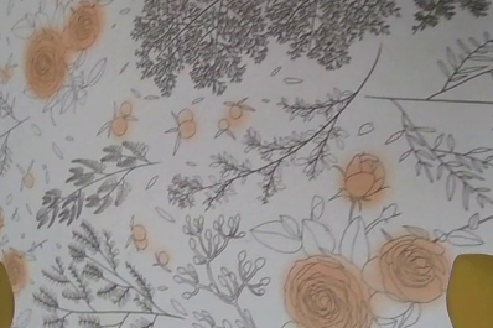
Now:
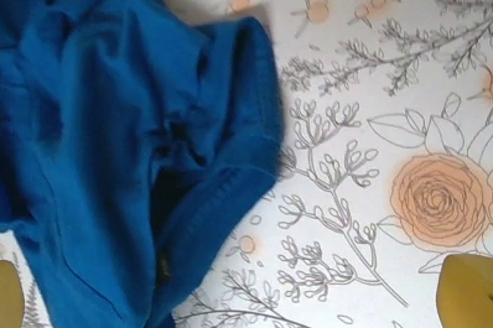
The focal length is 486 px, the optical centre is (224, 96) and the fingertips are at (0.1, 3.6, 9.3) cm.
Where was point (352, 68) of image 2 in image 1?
[227, 180]
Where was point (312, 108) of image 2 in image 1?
[201, 223]
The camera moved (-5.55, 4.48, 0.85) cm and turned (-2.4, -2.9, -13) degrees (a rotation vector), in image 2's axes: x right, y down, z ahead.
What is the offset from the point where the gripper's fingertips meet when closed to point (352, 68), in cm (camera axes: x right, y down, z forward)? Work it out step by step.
Same point in image 1: (227, 180)
Lens distortion: small
With the camera's turn undone = (227, 180) rotated by (2.4, 2.9, 13) degrees = (235, 161)
Shift in x = 235 - 352 = -117 px
Pixels from centre = 235 - 224 = 11 px
Depth = (focal length * move right - pixels from centre * move ahead) / shift = (486 * (-5.55) - 11 * 0.85) / (-117) = (-2697.3 - 9.35) / (-117) = -2706.65 / (-117) = 23.1 cm
Right of the camera = (x - centre x) * depth / focal length = (352 - 224) * 23.1 / 486 = 6.1 cm
Down from the camera = (y - centre y) * depth / focal length = (68 - 96) * 23.1 / 486 = -1.3 cm
From the fingertips = (right, down, depth) - fingertips = (6.1, -1.3, 23.1) - (0.1, 3.6, 9.3) = (6.0, -4.9, 13.8) cm
Is that point where the fingertips would close? no
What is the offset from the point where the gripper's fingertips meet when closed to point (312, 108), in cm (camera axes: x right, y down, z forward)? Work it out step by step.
Same point in image 1: (201, 223)
Lens distortion: small
With the camera's turn undone = (201, 223) rotated by (2.4, 2.9, 13) degrees = (200, 196)
Shift in x = 200 - 312 = -112 px
Pixels from centre = 200 - 224 = -24 px
Depth = (focal length * move right - pixels from centre * move ahead) / shift = (486 * (-5.55) - (-24) * 0.85) / (-112) = (-2697.3 - (-20.4)) / (-112) = -2676.9 / (-112) = 23.9 cm
Right of the camera = (x - centre x) * depth / focal length = (312 - 224) * 23.9 / 486 = 4.3 cm
Down from the camera = (y - centre y) * depth / focal length = (108 - 96) * 23.9 / 486 = 0.6 cm
From the fingertips = (right, down, depth) - fingertips = (4.3, 0.6, 23.9) - (0.1, 3.6, 9.3) = (4.2, -3.0, 14.6) cm
Is that point where the fingertips would close? no
